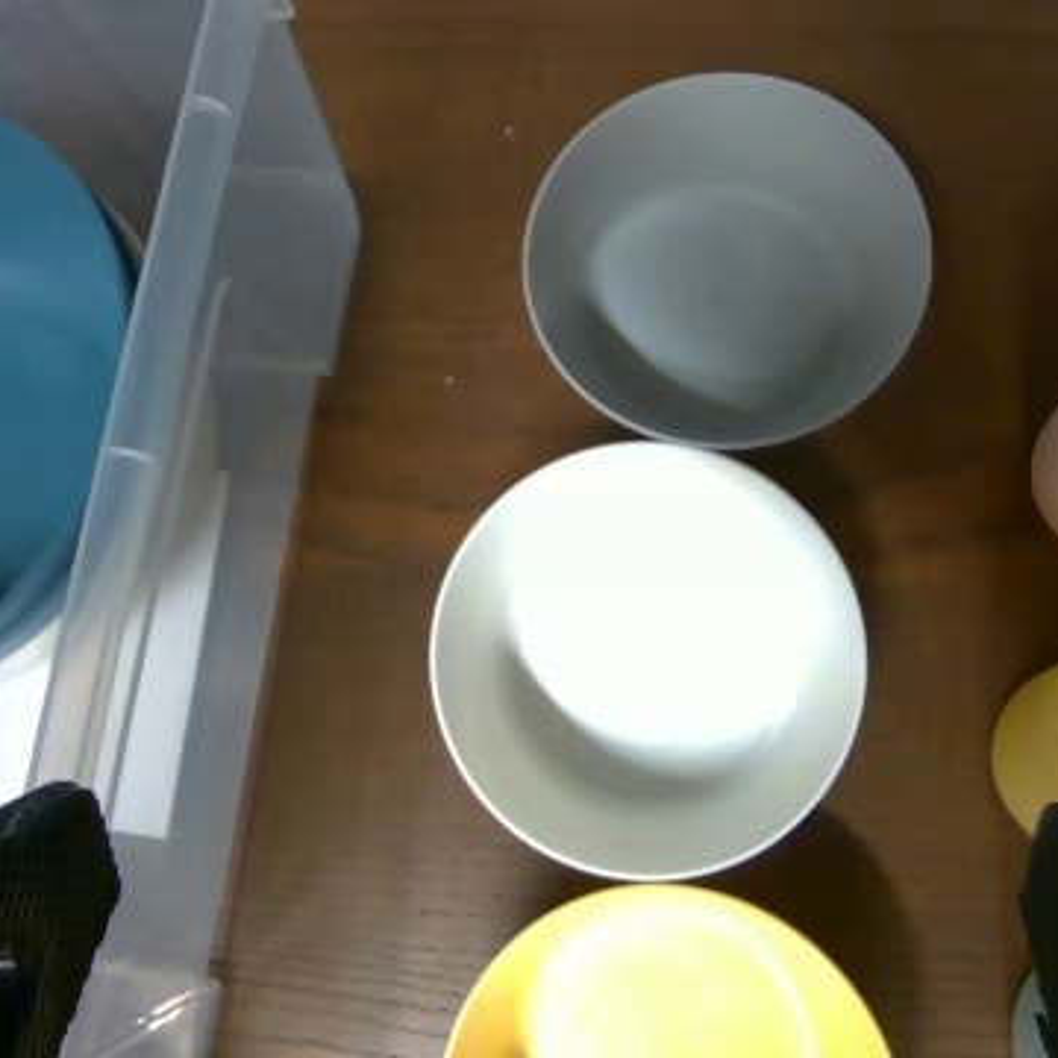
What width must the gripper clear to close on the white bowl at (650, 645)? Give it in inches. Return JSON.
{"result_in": 4.7}
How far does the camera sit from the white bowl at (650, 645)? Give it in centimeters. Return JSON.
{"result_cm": 30.4}
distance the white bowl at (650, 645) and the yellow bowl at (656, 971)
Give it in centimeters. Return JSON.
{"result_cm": 9.8}
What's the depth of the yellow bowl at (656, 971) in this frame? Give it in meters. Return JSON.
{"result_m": 0.286}
